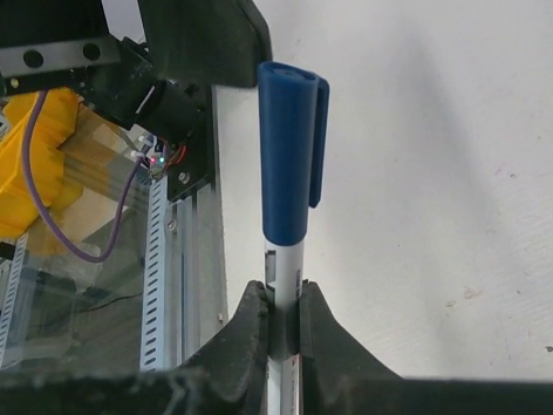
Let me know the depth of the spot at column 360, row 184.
around 14.4 in
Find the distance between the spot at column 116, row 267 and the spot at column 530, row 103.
around 19.0 in
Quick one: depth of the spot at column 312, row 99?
around 3.6 in
